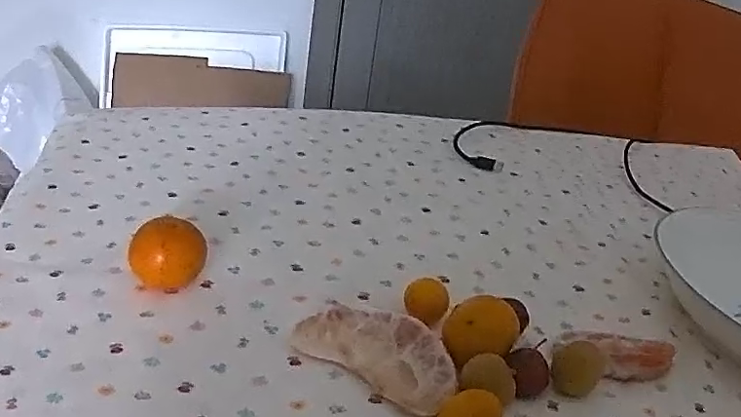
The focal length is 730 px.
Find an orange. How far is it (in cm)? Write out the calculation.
Pixel: (168, 250)
Endpoints: (140, 280), (194, 226)
Size in pixels = sqrt((194 - 140)**2 + (280 - 226)**2) = 76 px
Actual size ~ 4.2 cm
Depth = focal length * actual size / size in pixels = 730 * 4.2 / 76 = 40.3 cm
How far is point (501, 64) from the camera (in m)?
1.847
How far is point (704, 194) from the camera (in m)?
0.626
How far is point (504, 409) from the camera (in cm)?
34.7
